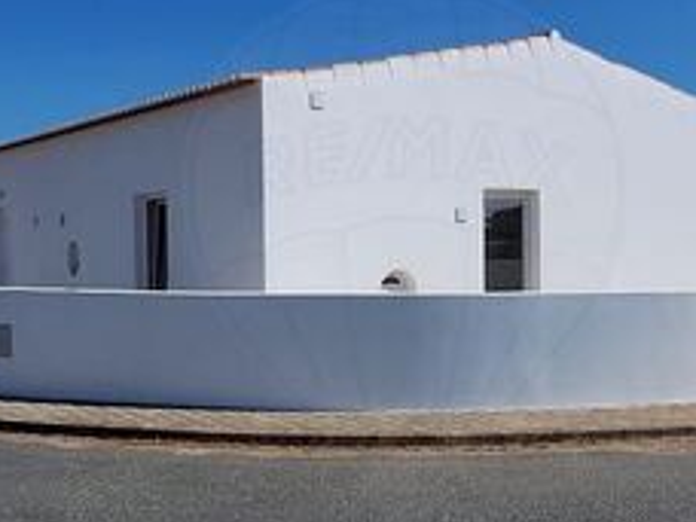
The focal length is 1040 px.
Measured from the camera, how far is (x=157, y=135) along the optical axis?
1338 centimetres

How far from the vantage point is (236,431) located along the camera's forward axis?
25.5 feet

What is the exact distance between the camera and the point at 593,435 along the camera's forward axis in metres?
7.49

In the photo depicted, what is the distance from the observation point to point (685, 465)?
6711 millimetres

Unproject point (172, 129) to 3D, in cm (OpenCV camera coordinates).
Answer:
(-213, -162, 1304)

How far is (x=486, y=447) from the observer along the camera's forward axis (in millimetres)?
7458

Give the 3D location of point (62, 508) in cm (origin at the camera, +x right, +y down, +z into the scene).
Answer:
(-158, 138, 594)

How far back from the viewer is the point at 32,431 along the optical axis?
27.2ft

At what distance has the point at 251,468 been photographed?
22.8 ft

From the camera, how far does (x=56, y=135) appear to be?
16000mm

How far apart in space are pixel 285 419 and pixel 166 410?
1.16 metres

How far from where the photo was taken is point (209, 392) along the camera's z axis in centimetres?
872

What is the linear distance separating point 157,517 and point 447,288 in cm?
743

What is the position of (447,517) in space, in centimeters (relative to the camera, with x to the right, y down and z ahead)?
(55, 138, 560)
